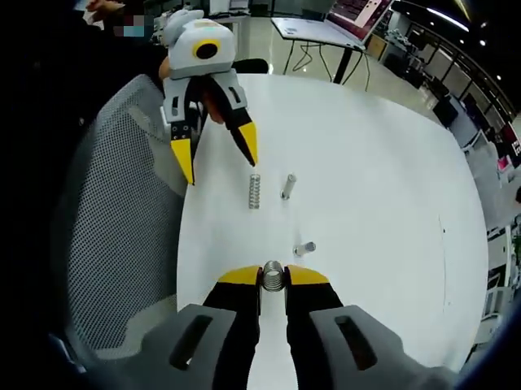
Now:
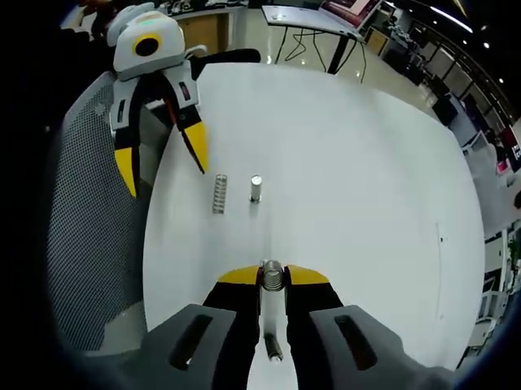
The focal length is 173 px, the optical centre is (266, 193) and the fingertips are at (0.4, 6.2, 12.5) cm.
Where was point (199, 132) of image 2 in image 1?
[251, 130]
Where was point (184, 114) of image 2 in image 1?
[235, 115]
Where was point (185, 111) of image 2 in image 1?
[236, 112]
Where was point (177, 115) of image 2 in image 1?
[225, 116]
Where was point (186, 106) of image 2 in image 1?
[237, 108]
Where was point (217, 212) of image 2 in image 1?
[253, 208]
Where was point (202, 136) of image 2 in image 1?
[254, 133]
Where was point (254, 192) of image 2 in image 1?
[285, 189]
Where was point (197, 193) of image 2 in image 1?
[233, 191]
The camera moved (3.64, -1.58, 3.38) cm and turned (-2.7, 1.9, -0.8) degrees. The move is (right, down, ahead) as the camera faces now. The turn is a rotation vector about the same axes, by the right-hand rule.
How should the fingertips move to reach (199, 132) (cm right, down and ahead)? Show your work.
Same point in image 1: (251, 130)
Lens distortion: too large to triangulate
Estimated depth ≈ 15.0 cm
Right of the camera ≈ -6.5 cm
Down from the camera ≈ -6.0 cm
Offset = (right, down, depth) - fingertips = (-6.5, -6.0, 15.0) - (0.4, 6.2, 12.5) = (-6.9, -12.2, 2.5) cm
Between the fingers? no
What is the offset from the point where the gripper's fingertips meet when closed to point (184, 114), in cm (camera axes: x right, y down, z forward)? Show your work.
Same point in image 1: (235, 115)
Lens distortion: too large to triangulate
Estimated depth ≈ 14.3 cm
Right of the camera ≈ -8.0 cm
Down from the camera ≈ -7.7 cm
Offset = (right, down, depth) - fingertips = (-8.0, -7.7, 14.3) - (0.4, 6.2, 12.5) = (-8.4, -13.9, 1.8) cm
Between the fingers? no
